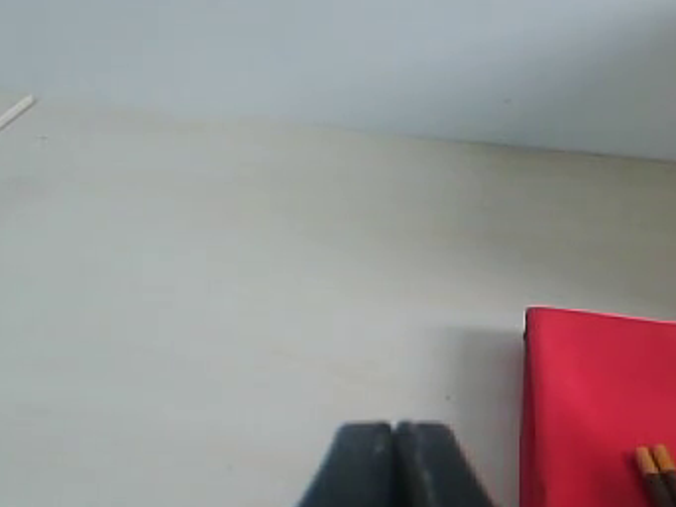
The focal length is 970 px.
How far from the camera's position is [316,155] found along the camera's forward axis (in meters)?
0.619

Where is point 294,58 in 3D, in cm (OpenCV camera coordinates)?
(-2.8, -12.8, 63.9)

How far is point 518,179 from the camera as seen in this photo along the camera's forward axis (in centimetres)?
59.9

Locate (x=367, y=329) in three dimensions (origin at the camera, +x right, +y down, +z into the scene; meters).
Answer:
(0.014, 0.036, 0.465)

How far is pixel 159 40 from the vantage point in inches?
25.61

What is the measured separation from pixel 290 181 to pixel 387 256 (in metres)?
0.101

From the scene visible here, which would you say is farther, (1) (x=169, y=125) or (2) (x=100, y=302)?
(1) (x=169, y=125)

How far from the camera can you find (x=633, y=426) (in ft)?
1.260

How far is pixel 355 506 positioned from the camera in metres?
0.094

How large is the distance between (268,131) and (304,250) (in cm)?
15.1

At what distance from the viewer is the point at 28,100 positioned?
0.681m

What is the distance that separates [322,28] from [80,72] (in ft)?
0.572

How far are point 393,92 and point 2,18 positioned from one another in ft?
0.869

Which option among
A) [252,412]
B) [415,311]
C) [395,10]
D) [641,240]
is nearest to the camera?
[252,412]

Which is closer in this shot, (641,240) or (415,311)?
(415,311)

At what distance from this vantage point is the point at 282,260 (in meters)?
0.514

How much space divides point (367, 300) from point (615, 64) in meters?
0.240

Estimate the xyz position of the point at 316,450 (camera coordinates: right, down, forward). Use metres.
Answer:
(-0.009, 0.079, 0.394)

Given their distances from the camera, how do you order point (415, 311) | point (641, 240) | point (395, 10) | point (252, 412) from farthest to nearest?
point (395, 10), point (641, 240), point (415, 311), point (252, 412)

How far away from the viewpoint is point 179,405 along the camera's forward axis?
417 mm

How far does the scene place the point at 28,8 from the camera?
2.153ft

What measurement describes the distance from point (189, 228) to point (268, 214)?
45mm
